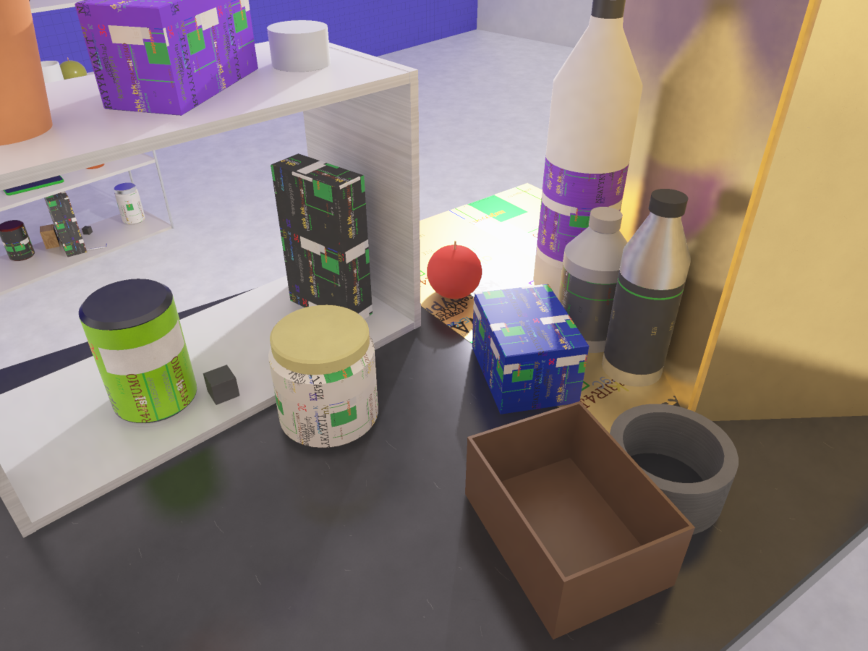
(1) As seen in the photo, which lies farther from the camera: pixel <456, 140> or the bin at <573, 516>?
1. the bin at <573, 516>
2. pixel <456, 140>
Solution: 2
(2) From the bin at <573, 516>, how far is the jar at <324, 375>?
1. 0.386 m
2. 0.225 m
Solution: 2
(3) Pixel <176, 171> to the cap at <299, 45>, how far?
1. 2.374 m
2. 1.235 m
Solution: 1
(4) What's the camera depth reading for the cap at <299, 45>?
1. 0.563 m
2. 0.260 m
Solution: 1
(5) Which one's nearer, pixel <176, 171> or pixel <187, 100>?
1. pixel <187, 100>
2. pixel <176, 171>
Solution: 1
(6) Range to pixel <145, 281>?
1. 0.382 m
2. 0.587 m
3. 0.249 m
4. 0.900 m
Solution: 2
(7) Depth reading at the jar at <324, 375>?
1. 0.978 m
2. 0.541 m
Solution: 2
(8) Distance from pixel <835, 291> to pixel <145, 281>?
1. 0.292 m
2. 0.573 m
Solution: 2
